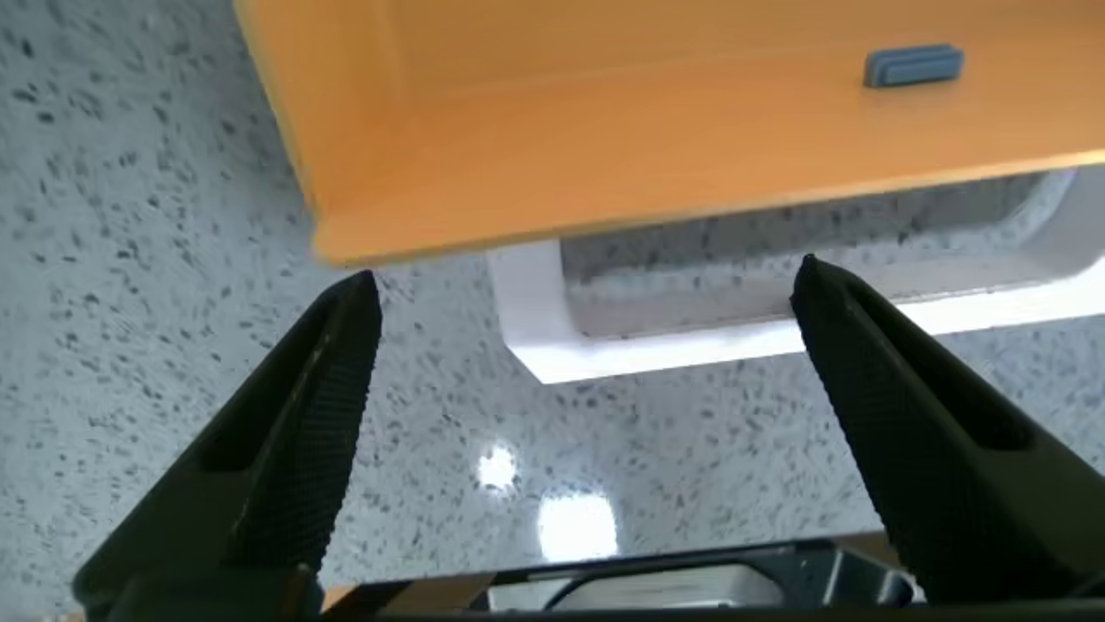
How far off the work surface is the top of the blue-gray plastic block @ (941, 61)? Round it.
4 centimetres
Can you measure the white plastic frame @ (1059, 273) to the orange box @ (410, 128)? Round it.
15 centimetres
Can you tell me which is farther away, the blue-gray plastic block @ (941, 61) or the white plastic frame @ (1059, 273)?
The white plastic frame
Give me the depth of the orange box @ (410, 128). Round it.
11 centimetres
